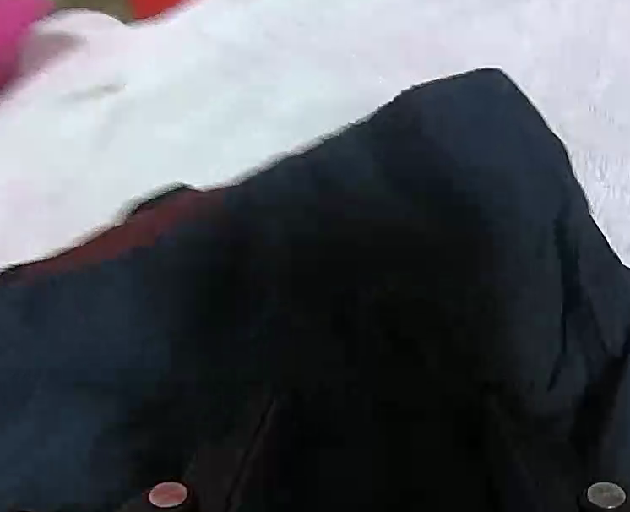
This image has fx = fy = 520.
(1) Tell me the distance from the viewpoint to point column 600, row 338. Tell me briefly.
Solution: It's about 0.126 m away.
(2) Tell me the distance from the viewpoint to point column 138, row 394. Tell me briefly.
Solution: It's about 0.141 m away.
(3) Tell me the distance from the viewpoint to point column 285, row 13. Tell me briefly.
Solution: It's about 0.347 m away.
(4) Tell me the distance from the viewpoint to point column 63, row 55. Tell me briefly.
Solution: It's about 0.426 m away.
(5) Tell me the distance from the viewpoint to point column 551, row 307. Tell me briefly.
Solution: It's about 0.132 m away.
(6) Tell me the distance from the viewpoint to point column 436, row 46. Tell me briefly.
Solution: It's about 0.258 m away.
